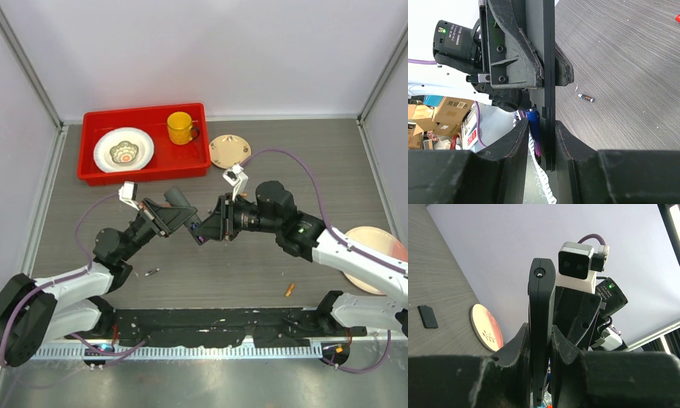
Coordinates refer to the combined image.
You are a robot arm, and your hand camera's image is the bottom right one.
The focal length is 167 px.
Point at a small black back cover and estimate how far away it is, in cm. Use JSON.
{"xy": [428, 316], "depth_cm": 39.1}
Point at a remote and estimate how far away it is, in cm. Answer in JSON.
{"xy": [542, 301], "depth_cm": 8.6}
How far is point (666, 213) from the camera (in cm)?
74.7
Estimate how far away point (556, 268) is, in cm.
77.2
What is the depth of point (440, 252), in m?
0.603
